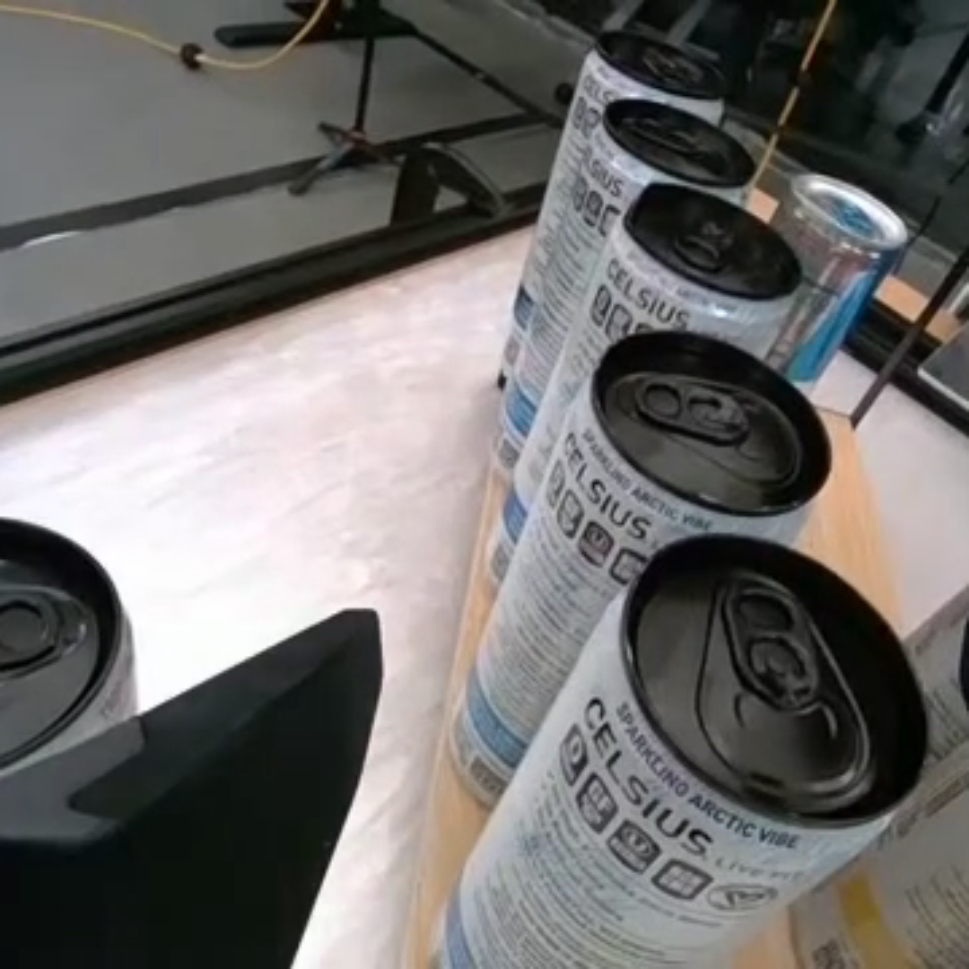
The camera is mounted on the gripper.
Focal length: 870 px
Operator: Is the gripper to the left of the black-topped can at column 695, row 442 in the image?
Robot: Yes.
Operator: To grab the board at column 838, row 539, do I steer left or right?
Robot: Right.
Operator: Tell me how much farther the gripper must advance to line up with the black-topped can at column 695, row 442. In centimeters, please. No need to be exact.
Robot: Approx. 8 cm.
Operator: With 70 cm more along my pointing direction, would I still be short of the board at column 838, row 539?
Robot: No.
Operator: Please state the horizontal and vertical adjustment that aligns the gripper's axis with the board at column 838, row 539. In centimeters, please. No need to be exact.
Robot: 11 cm right, then 11 cm down.
